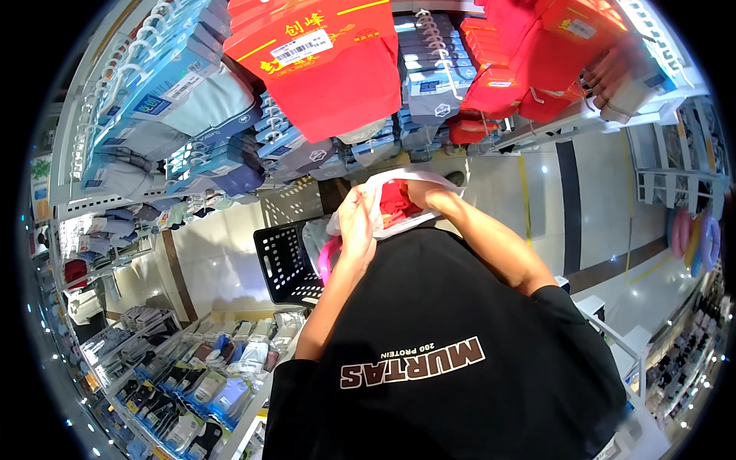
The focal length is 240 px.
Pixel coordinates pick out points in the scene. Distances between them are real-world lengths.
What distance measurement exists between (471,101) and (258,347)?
4.408 ft

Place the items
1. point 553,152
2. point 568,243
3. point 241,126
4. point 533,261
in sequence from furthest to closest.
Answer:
point 568,243 > point 553,152 > point 533,261 > point 241,126

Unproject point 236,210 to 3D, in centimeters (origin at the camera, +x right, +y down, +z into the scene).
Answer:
(-119.8, -28.9, 163.1)

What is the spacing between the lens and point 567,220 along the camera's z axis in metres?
1.50

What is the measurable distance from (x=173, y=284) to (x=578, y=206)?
165.17 inches

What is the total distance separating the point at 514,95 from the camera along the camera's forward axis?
0.41 metres

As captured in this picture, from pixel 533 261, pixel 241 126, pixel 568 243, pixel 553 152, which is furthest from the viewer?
pixel 568 243

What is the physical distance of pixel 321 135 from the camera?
0.810ft

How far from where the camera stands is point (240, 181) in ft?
1.56

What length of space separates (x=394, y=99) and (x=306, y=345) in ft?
1.31

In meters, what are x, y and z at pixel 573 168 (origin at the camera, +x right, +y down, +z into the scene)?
(1.564, -0.632, 1.376)

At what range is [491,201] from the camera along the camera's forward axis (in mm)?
1424

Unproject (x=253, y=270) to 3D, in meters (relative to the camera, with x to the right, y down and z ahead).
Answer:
(-1.074, 0.207, 1.727)

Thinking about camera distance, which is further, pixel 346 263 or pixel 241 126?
pixel 346 263

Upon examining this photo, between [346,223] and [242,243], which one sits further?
[242,243]

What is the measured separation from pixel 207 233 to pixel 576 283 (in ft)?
10.95

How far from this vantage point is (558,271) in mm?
1582

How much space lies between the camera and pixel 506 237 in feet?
1.19

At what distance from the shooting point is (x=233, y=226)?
1678mm

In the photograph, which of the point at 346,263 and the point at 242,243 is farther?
the point at 242,243

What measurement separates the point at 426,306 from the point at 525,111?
0.57 metres

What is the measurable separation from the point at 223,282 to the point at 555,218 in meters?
3.00

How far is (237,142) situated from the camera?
0.39 m
